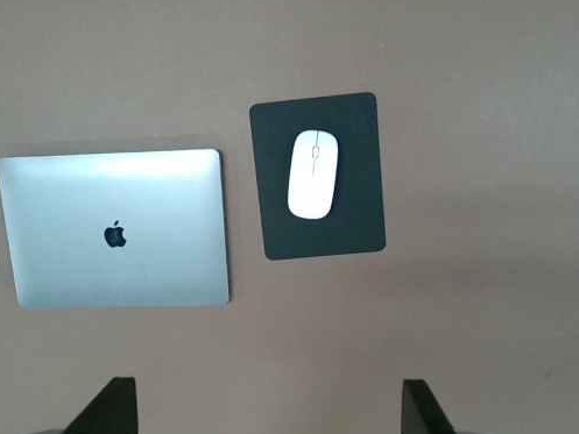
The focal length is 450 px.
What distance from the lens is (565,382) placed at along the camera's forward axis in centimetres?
62.1

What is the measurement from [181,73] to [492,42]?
395 mm

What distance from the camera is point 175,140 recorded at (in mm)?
603

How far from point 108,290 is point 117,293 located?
0.012 metres

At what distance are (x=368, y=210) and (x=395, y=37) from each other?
22.0 centimetres

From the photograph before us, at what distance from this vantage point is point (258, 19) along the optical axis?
0.575m

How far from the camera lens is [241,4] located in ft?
1.882

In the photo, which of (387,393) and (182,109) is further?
(387,393)

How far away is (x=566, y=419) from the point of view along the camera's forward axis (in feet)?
2.064

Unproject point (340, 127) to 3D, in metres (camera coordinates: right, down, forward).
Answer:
(0.067, -0.116, 0.588)

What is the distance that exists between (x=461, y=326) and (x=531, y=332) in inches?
3.84

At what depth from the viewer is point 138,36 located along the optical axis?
0.586m

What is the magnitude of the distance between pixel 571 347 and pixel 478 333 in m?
0.132

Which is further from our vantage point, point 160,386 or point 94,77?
point 160,386

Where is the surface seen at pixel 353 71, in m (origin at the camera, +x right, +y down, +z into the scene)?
(0.082, -0.185, 0.578)

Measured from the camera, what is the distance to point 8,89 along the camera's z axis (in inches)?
23.80

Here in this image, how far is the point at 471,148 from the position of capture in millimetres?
583

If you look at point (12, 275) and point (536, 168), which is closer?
point (536, 168)

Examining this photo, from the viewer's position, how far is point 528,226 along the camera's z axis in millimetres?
593

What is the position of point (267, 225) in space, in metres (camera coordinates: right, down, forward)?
(-0.030, 0.012, 0.613)

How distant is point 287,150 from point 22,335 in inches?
18.47
